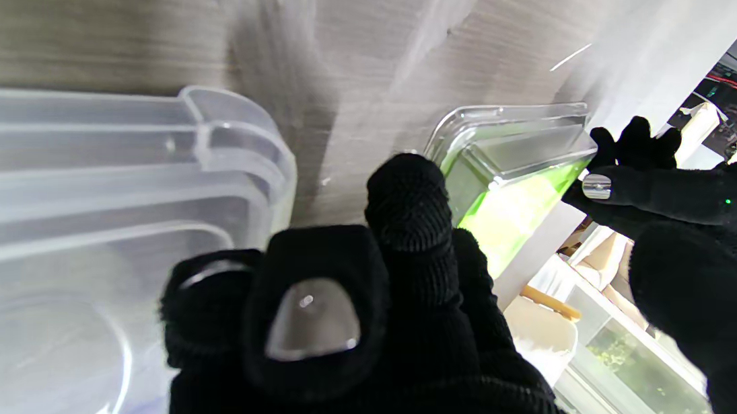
The distance from the camera to the point at (330, 46) comes out to 3 inches.
Weighing the point at (568, 155) against the point at (258, 66) for camera distance, the nearer is the point at (258, 66).
Of the point at (200, 0) and the point at (130, 319), the shallower in depth is the point at (200, 0).
